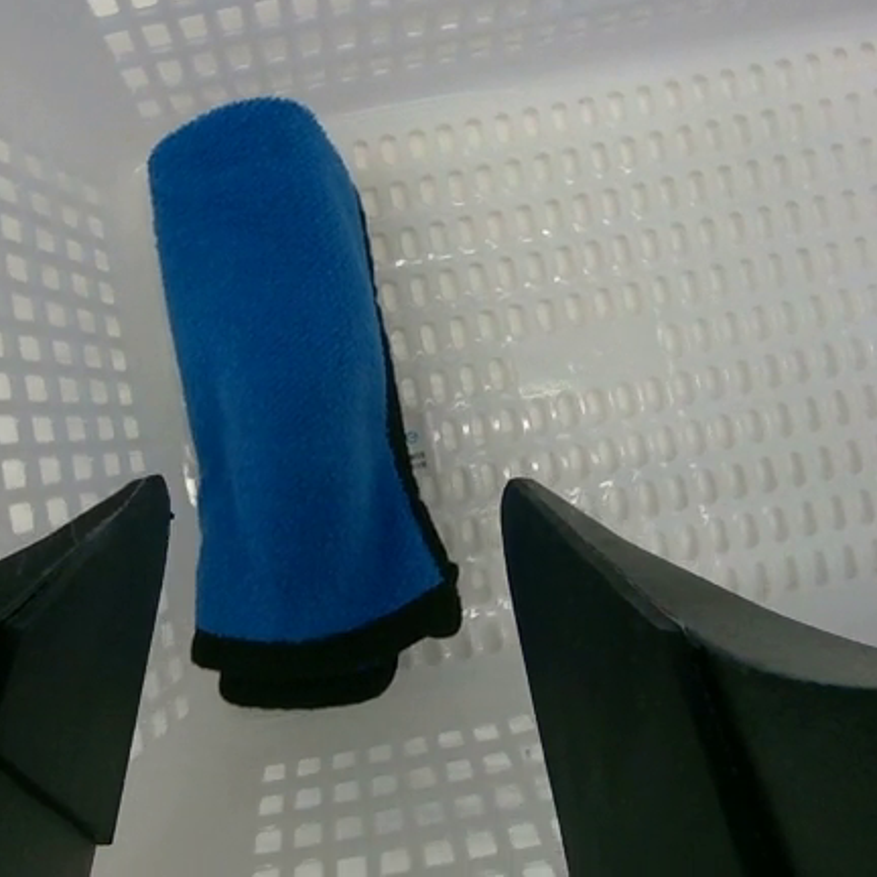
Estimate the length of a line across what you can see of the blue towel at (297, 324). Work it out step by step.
Real size ≈ 15.6 cm
Edge pixels: (277, 100), (333, 702)
Apparent size = √((333 - 277)² + (702 - 100)²) = 605 px
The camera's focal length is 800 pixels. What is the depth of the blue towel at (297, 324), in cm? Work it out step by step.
Depth = focal length · real size / apparent size = 800 · 15.6 / 605 = 20.6 cm
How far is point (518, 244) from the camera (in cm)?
25.5
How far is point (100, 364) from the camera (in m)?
0.225
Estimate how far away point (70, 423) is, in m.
0.205
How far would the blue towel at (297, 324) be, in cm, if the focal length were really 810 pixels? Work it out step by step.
Depth = focal length · real size / apparent size = 810 · 15.6 / 605 = 20.9 cm
